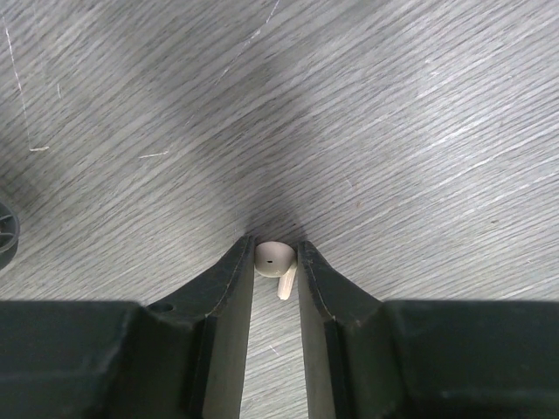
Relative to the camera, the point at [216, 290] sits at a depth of 9 centimetres.
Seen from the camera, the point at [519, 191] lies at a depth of 14 centimetres.
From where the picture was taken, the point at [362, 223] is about 14 centimetres away.
